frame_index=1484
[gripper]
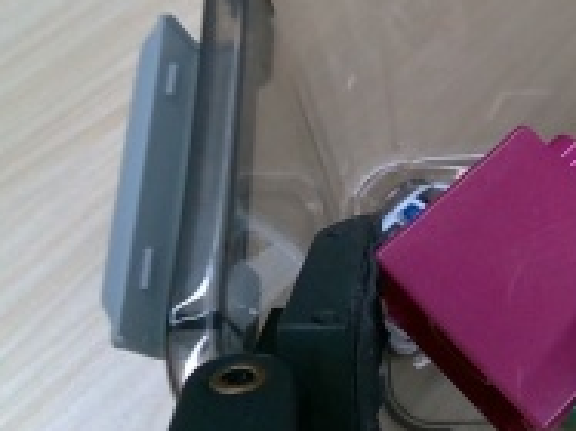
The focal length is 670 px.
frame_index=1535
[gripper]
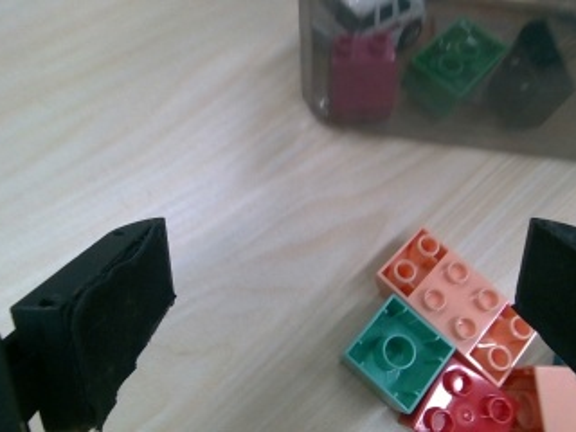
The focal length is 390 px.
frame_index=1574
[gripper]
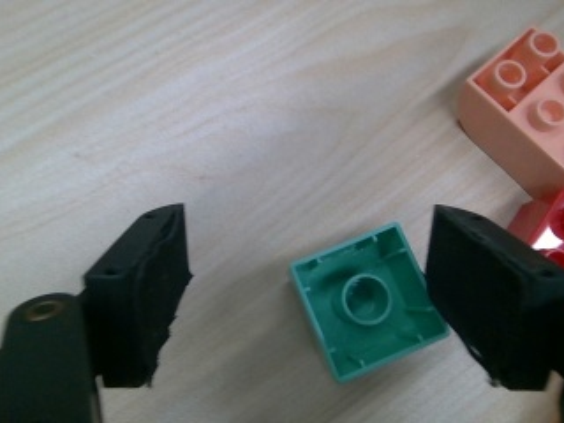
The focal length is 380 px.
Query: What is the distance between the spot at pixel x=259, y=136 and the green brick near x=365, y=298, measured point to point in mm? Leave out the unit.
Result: 64
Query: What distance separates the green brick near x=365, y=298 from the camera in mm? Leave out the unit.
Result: 114
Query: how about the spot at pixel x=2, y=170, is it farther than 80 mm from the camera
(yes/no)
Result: yes
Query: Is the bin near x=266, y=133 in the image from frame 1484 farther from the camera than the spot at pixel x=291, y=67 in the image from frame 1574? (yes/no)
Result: yes
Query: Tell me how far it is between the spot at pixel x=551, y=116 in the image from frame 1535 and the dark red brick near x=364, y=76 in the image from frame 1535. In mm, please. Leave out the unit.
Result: 119
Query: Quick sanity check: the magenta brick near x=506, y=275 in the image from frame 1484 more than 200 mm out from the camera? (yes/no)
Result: no
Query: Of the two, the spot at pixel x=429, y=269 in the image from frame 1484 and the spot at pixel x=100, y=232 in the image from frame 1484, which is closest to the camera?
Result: spot at pixel x=429, y=269 in the image from frame 1484
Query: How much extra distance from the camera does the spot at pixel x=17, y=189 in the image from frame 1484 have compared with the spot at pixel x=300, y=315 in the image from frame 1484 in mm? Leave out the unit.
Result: 233
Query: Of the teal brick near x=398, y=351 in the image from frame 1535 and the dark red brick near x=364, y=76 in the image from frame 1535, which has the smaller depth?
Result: teal brick
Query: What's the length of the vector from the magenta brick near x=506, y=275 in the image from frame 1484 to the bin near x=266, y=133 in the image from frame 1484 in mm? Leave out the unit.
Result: 101
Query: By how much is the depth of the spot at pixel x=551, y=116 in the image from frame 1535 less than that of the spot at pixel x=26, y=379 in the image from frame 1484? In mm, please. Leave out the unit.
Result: 60
